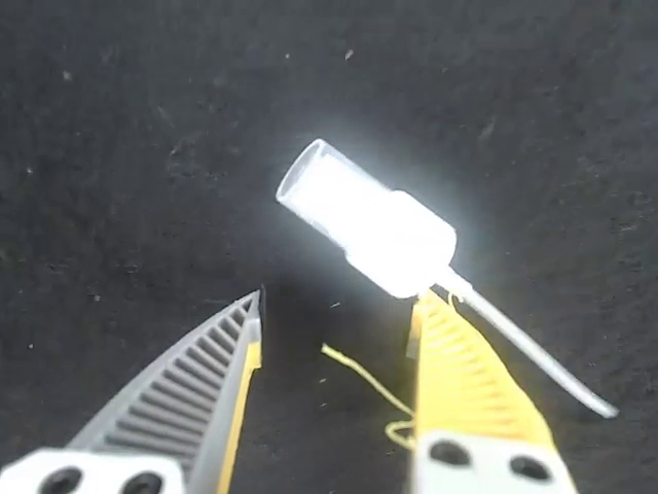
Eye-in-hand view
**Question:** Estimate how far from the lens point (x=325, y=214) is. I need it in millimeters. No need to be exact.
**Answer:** I'd say 130 mm.

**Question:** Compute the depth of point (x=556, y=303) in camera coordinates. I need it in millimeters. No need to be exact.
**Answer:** 149 mm.

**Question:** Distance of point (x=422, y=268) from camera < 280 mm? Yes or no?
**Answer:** Yes

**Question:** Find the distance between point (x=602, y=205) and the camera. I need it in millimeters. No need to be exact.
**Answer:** Approximately 135 mm.

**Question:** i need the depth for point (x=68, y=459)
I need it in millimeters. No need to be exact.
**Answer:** I'd estimate 72 mm.

